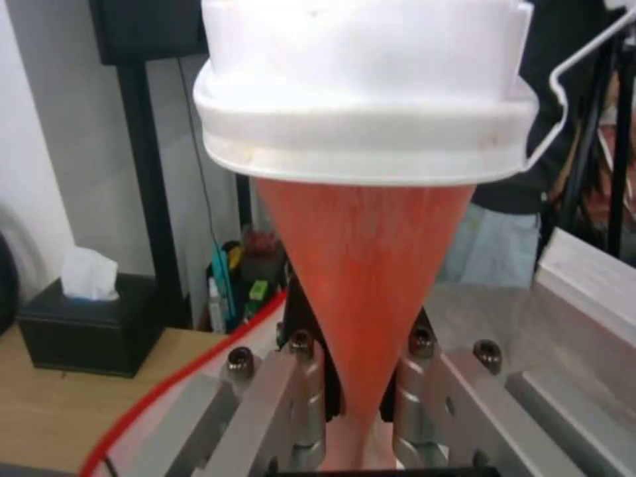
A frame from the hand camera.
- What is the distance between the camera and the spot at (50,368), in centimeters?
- 60.5 cm
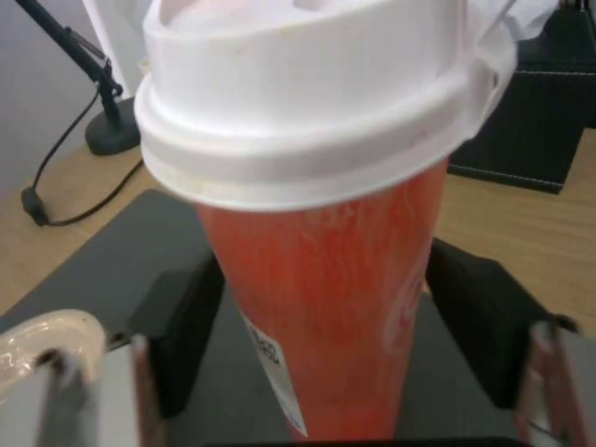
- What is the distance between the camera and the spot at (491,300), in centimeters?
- 9.5 cm
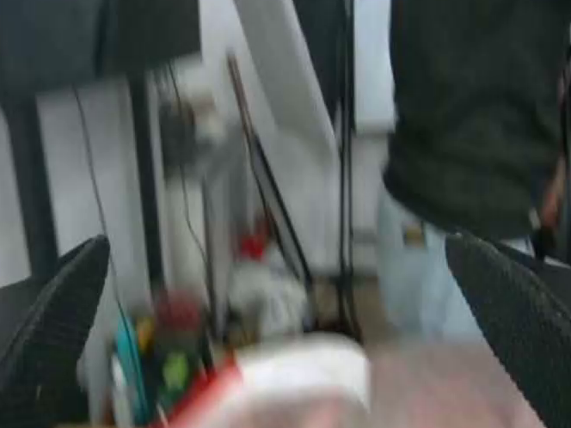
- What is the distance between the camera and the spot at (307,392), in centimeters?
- 29.2 cm
